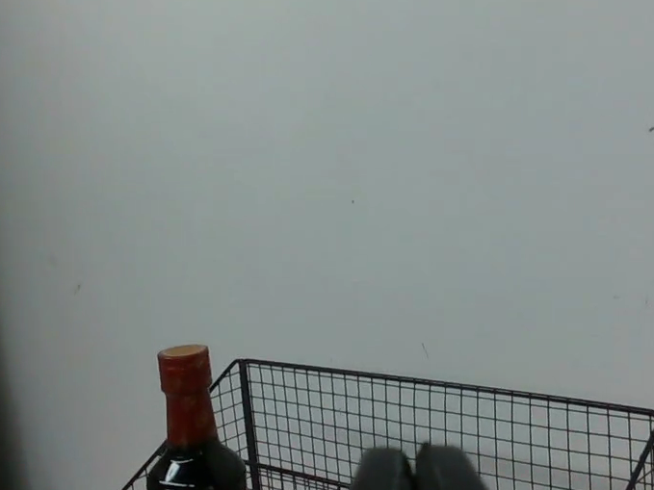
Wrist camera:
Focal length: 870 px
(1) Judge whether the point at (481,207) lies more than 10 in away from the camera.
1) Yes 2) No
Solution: 1
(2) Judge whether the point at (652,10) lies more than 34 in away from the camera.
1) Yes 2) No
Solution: 2
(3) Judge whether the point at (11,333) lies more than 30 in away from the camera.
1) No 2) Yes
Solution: 2
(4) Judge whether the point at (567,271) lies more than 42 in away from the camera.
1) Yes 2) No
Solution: 2
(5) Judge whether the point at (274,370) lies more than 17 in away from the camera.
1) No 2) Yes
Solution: 2
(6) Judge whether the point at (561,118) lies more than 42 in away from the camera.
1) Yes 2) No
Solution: 2
